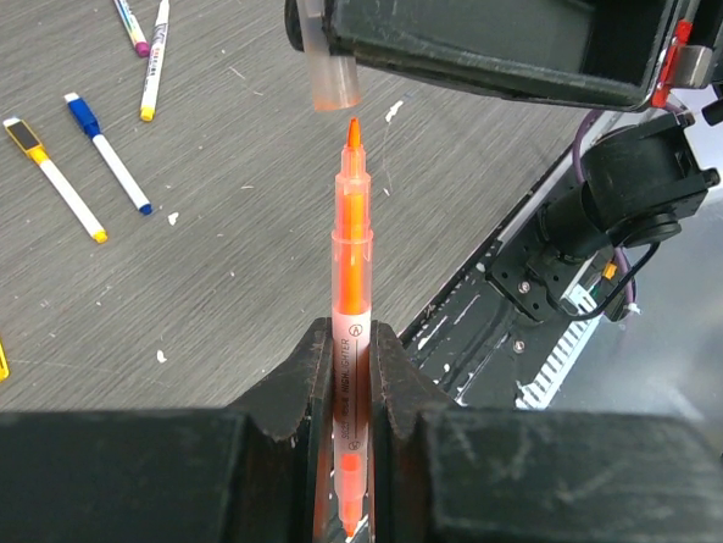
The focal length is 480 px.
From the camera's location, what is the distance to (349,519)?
0.504 feet

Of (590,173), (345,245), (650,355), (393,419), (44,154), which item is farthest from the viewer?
(650,355)

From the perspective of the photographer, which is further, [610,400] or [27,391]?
[610,400]

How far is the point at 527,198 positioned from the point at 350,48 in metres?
0.44

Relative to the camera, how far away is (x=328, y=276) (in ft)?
1.29

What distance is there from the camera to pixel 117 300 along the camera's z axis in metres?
0.33

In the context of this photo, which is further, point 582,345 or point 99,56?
point 582,345

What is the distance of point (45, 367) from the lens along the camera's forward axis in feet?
1.01

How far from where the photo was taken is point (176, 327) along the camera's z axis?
1.120ft

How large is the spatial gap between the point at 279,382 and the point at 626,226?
0.36 meters

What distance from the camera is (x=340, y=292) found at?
0.373ft

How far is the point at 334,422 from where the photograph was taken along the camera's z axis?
130 millimetres

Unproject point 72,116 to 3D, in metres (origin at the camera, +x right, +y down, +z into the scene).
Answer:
(-0.225, -0.121, 0.366)

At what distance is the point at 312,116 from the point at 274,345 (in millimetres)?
213

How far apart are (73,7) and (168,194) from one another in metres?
0.19

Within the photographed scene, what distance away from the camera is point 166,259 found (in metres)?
0.35

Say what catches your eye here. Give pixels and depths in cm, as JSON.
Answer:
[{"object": "uncapped orange pen", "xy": [351, 264], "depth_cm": 11.0}, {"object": "translucent cap", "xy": [332, 82], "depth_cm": 9.3}]

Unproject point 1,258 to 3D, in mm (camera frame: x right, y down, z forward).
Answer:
(-246, -9, 319)
